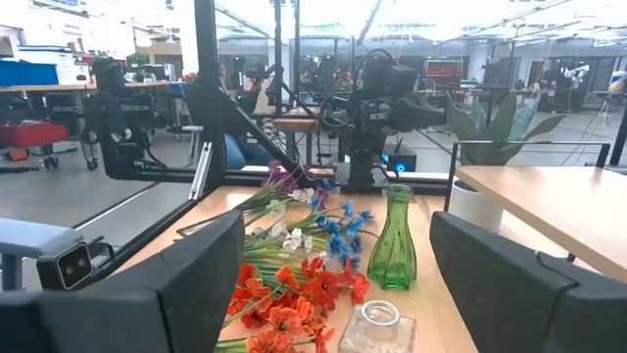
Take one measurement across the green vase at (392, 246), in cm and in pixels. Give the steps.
Actual size ≈ 13.4 cm
Opposite edges: (392, 184), (392, 288)
Size in the image = 288 - 184 = 104 px
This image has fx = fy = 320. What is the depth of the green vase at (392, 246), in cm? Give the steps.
Depth = focal length · actual size / size in the image = 320 · 13.4 / 104 = 41.2 cm
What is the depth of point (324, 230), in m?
0.541
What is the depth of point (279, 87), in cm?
224.0
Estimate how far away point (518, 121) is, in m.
0.523
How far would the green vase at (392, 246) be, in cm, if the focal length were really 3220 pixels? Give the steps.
Depth = focal length · actual size / size in the image = 3220 · 13.4 / 104 = 414.9 cm
